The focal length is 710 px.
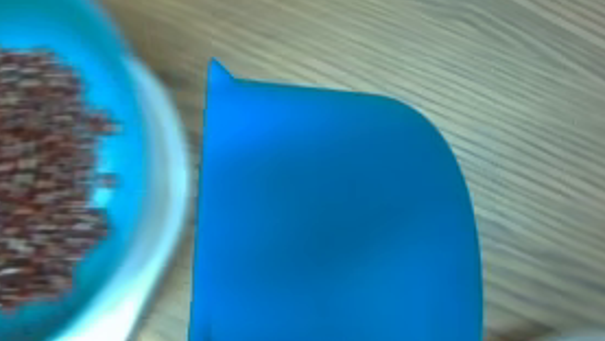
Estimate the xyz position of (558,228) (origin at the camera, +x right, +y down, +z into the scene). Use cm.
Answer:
(11.6, 2.7, 34.3)

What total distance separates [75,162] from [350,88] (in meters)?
0.137

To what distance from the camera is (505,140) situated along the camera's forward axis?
0.348 meters

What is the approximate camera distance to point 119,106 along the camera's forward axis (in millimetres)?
312

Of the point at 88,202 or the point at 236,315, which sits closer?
the point at 236,315

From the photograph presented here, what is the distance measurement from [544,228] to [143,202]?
185 mm

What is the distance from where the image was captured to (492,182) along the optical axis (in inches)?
13.63

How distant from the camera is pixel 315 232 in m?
0.102

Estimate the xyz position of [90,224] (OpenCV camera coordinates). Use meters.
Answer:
(-0.094, 0.024, 0.305)

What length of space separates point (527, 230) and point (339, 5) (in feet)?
0.456

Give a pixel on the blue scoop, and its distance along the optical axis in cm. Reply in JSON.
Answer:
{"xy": [339, 291], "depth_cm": 10.1}

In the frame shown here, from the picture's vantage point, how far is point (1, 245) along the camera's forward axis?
0.300 m

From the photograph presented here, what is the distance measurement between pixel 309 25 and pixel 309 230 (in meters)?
0.267

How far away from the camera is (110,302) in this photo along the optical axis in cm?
32.6

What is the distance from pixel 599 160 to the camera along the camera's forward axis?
345 millimetres

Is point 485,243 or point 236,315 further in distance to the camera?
point 485,243

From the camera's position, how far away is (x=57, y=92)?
12.25 inches

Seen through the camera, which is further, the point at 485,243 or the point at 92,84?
the point at 485,243
